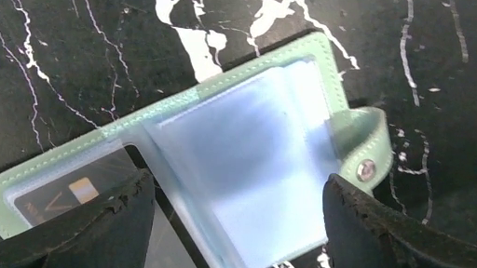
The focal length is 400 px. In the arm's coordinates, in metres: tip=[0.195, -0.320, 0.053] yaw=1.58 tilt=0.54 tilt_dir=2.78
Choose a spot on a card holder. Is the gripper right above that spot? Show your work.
Card holder: pixel (243, 142)
Where the gripper would land: (225, 155)
Gap right in the image ~ 0.008 m
Gap up in the image ~ 0.005 m
Image right, in the arm's axes = (cos(yaw), sin(yaw)) = (cos(1.58), sin(1.58)) = (-0.009, 1.000)
Image up, in the arm's axes = (-sin(yaw), cos(yaw)) = (-1.000, -0.009)
Move = gap right * image right + gap up * image up = 0.008 * (-0.009, 1.000) + 0.005 * (-1.000, -0.009) = (-0.005, 0.008) m
New position = tip + move = (0.195, -0.320) + (-0.005, 0.008) = (0.190, -0.312) m
Distance to move = sqrt((-0.005)**2 + 0.008**2) = 0.009 m
Lined up (within 0.02 m)? 0.009 < 0.02, so yes
